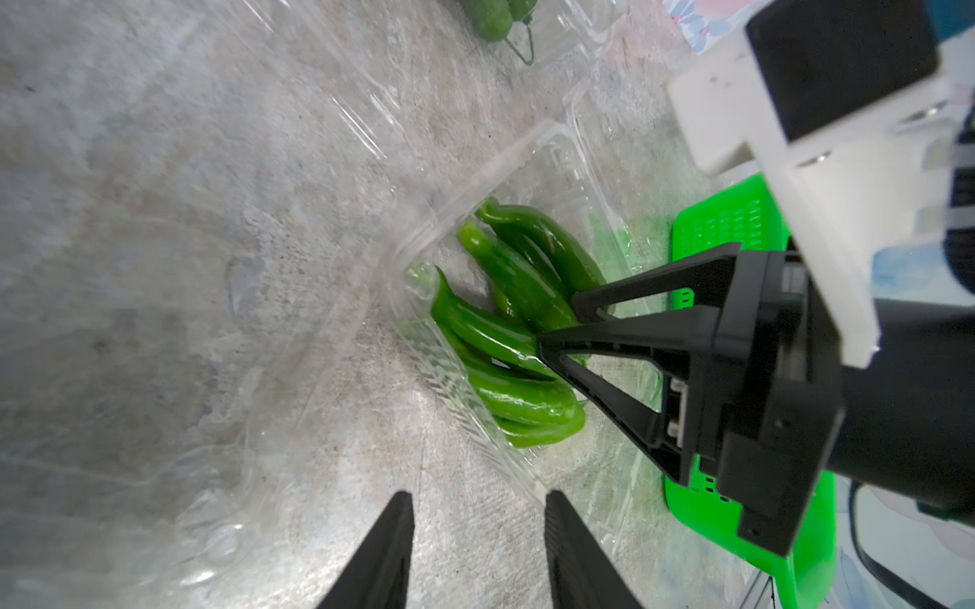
Work out how the tool tip must move in its own frame to touch the green basket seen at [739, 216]. Answer in millimeters. A rough figure will do. -> Right 237 mm; up 19 mm; forward 251 mm
In the wrist view, how should the gripper be shifted to sit in line with the pepper seen at [543, 307] in millimeters? A rough figure will do. -> Right 34 mm; up 6 mm
how much distance between gripper fingers and the container seen at [540, 174]
Answer in millimeters. A rough figure will do. -> ~206 mm
Ignoring left-right and up-down, how far ahead of the fingers along the approach axis is the pepper seen at [543, 307] in millimeters? A rough figure will do. -> ~102 mm
